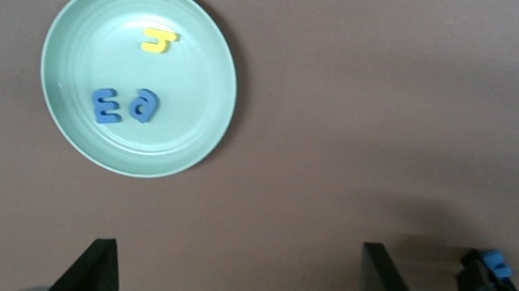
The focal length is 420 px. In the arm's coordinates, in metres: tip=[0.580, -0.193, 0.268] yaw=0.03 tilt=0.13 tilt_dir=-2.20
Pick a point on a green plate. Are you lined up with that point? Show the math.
Green plate: pixel (131, 37)
Spot straight below the gripper: (277, 115)
Error right in the image ≈ -0.149 m
Error up in the image ≈ 0.083 m
Image right, in the arm's axes = (cos(yaw), sin(yaw)) = (cos(0.03), sin(0.03)) = (1.000, 0.030)
Image up, in the arm's axes = (-sin(yaw), cos(yaw)) = (-0.030, 1.000)
Move = error right × image right + error up × image up = -0.149 × (1.000, 0.030) + 0.083 × (-0.030, 1.000) = (-0.151, 0.079) m
New position = tip + move = (0.580, -0.193) + (-0.151, 0.079) = (0.429, -0.114) m
Length of the move = √((-0.151)² + 0.079²) = 0.170 m
Lined up (within 0.02 m)? 0.170 ≥ 0.02, so no
